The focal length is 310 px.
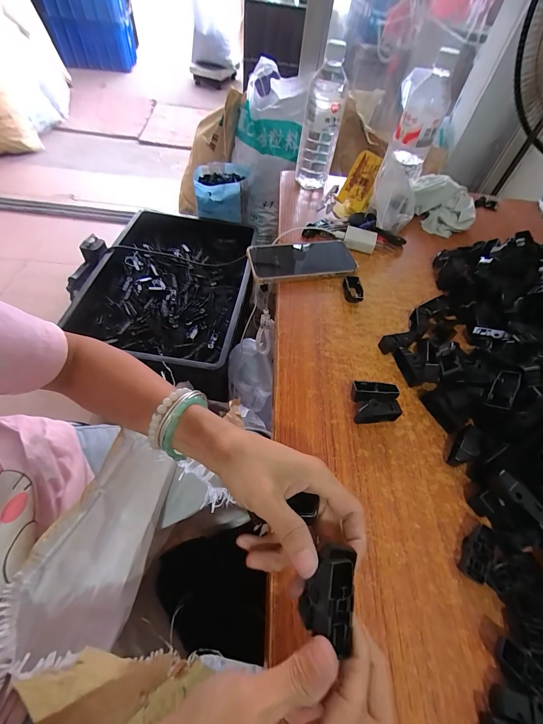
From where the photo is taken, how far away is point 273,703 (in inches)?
5.89

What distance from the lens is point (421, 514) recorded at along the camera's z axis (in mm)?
297

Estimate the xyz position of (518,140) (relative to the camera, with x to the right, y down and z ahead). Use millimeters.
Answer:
(877, -787, 1098)

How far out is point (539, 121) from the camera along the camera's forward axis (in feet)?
3.360

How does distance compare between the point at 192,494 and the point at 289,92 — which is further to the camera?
the point at 289,92

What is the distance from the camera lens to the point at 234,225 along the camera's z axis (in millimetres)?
1040

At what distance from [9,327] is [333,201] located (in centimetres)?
57.2

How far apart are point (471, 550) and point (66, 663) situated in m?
0.329

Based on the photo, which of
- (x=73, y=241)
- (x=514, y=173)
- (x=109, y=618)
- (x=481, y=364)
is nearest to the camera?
(x=109, y=618)

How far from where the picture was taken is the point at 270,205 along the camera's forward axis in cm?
117.4

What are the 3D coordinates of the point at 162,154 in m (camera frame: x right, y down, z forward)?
(-0.714, -1.361, 2.024)

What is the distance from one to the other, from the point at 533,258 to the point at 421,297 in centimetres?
17.4

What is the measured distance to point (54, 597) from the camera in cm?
26.5

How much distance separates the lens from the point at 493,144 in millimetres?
1302

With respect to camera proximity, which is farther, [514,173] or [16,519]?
[514,173]

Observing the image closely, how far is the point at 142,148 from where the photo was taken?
2082mm

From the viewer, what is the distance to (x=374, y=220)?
1.749 feet

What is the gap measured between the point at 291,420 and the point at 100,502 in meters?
0.208

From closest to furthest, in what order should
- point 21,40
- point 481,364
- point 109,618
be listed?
point 109,618, point 481,364, point 21,40

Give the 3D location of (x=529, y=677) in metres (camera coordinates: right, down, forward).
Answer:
(0.185, 0.226, 0.221)

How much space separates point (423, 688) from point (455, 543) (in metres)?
0.109

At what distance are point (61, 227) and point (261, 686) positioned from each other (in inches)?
70.07

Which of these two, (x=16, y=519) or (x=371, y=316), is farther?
(x=371, y=316)
